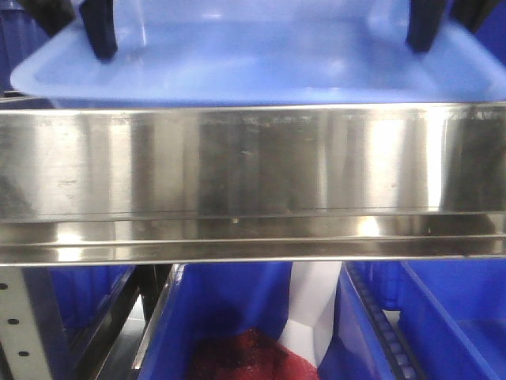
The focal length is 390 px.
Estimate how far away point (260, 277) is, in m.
0.865
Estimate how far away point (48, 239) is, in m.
0.279
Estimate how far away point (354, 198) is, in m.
0.241
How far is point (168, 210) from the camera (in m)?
0.242
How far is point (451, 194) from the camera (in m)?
0.241
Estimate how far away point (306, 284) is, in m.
0.832
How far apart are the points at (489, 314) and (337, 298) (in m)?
0.387
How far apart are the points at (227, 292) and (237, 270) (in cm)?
6.0
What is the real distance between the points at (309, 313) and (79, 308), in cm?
53.0
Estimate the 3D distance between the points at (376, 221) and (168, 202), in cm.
14.6
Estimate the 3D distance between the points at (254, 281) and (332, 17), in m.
0.589
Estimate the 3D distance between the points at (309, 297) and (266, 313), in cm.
10.8
